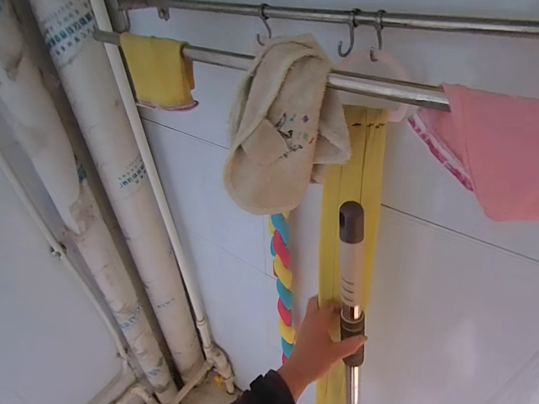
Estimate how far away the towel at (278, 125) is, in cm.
29.5
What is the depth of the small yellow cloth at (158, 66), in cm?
39.8
